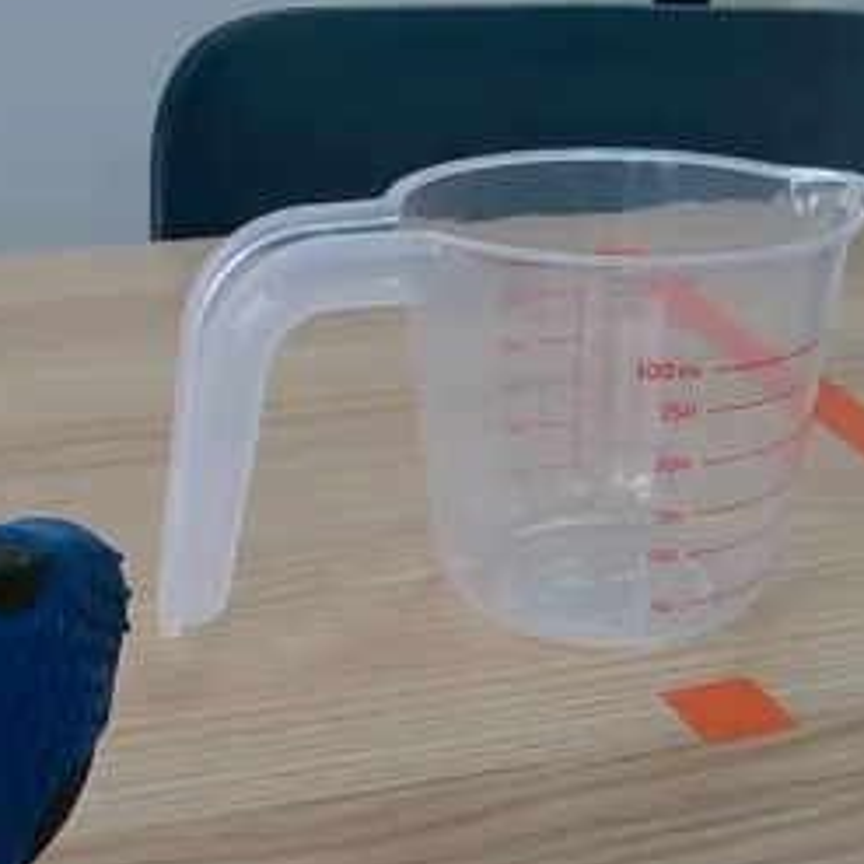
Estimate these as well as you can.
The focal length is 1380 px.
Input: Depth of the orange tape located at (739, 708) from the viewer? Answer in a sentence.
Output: The distance from the camera to the orange tape located at (739, 708) comes out to 27.3 cm.
